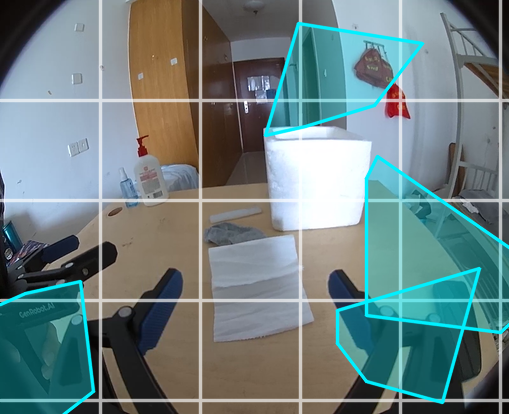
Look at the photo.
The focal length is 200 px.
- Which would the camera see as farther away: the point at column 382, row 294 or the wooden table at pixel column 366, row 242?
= wooden table at pixel column 366, row 242
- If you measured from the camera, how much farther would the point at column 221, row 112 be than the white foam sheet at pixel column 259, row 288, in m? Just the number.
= 2.179
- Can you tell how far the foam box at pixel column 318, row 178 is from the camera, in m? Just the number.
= 0.288
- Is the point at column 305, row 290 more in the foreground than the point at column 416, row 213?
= yes
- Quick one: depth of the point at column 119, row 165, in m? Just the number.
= 1.283
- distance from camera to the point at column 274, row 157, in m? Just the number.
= 0.276
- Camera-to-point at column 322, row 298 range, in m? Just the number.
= 0.220
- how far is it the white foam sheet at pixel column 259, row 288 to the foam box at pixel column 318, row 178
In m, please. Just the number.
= 0.184
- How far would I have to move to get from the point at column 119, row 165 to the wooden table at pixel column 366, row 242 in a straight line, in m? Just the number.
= 1.711
